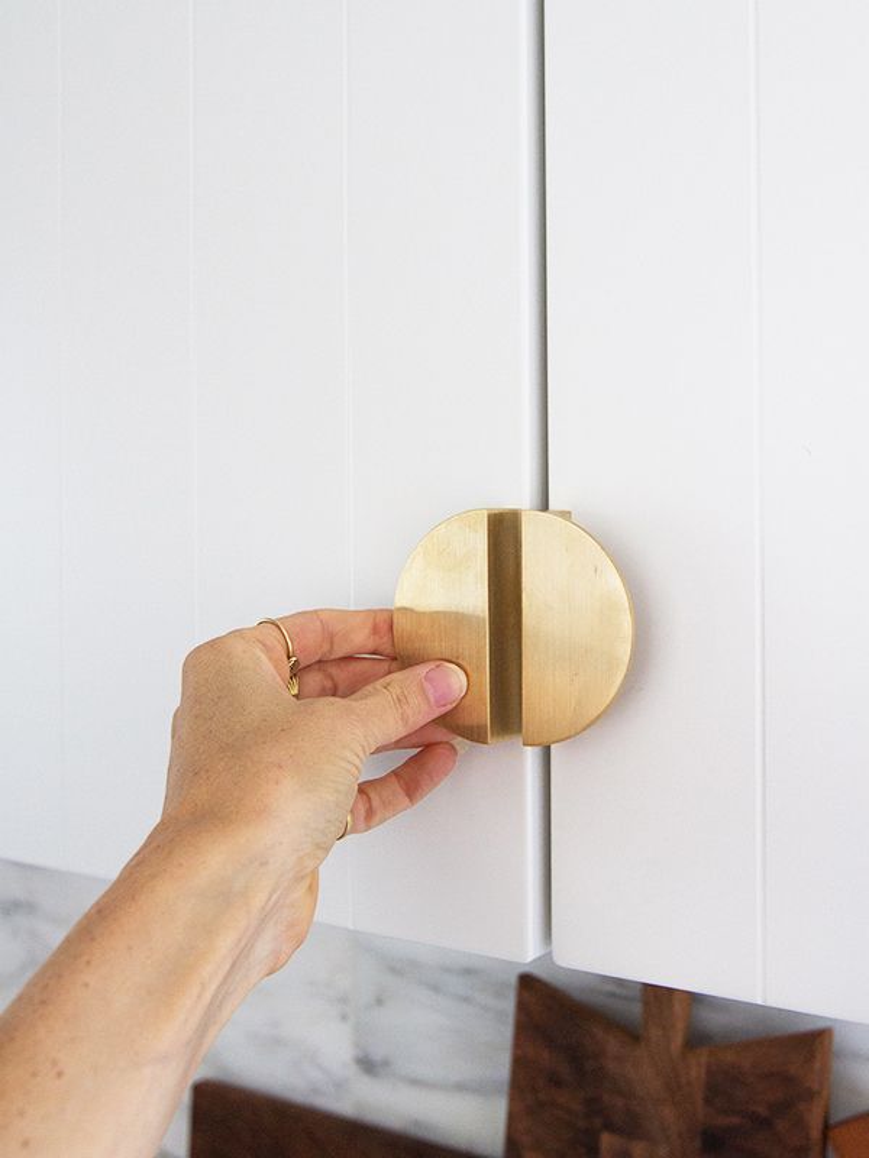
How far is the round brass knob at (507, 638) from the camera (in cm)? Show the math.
Opposite edges: (393, 627), (634, 627)
Actual span ≈ 11.1 cm
Apparent span = 634 - 393 = 241 px
Focal length ≈ 1130 px
Depth = focal length * actual span / apparent span = 1130 * 11.1 / 241 = 52.0 cm
